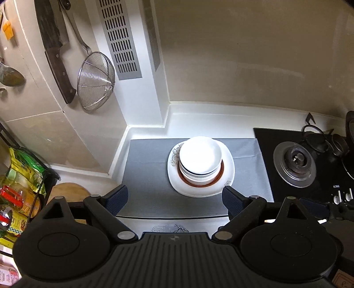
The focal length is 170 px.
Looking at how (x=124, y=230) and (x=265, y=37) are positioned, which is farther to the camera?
(x=265, y=37)

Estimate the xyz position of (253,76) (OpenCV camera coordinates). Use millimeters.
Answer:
(304, -279, 555)

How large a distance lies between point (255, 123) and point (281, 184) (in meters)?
0.299

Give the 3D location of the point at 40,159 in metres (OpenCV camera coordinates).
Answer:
(-0.548, 0.048, 0.504)

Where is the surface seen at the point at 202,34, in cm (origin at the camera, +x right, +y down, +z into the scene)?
(9.1, -38.3, 46.2)

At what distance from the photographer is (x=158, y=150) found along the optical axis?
0.615m

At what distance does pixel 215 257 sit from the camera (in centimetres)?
4.8

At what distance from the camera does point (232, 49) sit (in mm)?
487

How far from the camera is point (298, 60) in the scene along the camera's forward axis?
0.445 m

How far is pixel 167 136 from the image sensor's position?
0.662 metres

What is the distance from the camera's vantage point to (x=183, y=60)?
0.552m

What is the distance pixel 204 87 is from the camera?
636mm

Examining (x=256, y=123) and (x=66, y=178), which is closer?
(x=66, y=178)

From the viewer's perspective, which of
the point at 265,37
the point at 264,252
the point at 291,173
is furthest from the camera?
the point at 291,173

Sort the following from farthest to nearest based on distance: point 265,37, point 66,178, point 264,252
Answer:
point 66,178, point 265,37, point 264,252

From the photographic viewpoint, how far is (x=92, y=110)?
38.8 cm

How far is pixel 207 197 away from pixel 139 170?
0.817 ft

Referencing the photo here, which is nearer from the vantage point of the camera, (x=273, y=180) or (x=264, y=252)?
(x=264, y=252)

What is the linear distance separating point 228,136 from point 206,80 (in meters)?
0.240

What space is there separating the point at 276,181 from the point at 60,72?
67.7cm

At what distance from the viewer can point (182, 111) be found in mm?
729

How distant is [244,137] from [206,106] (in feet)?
0.693

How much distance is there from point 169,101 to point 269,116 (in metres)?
0.465
